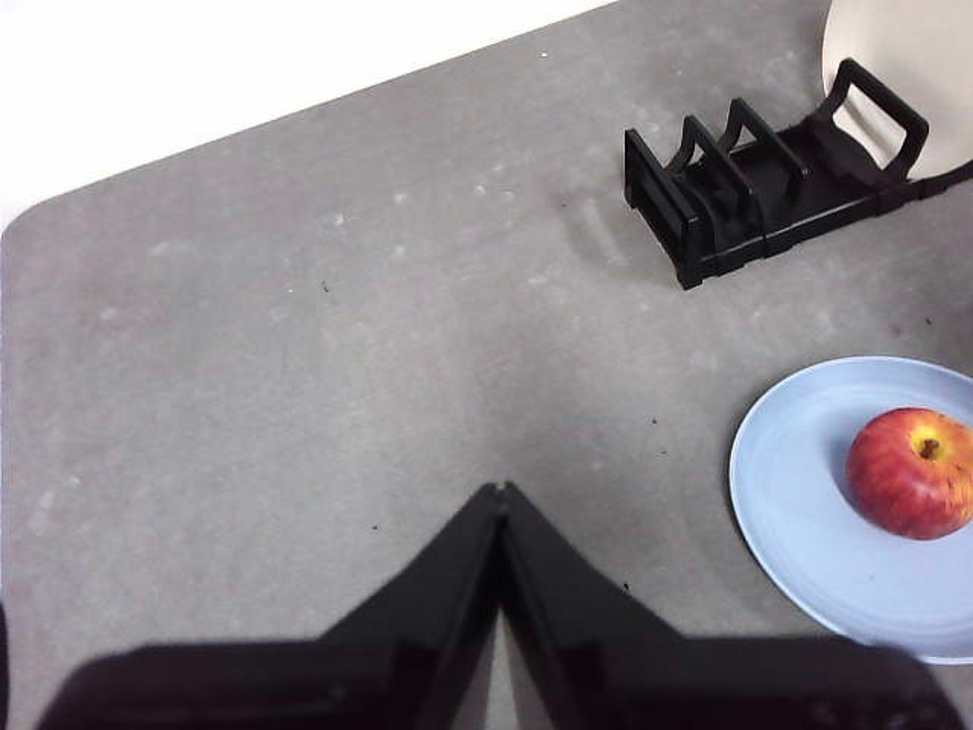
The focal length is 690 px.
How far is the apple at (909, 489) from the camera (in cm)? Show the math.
Actual span ≈ 7.8 cm
Edges: (909, 408), (909, 537)
Apparent span = 537 - 408 = 129 px
Distance from the camera = focal length * actual span / apparent span = 690 * 7.8 / 129 = 41.7 cm
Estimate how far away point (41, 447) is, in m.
0.593
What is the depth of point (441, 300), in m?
0.607
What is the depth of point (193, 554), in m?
0.513
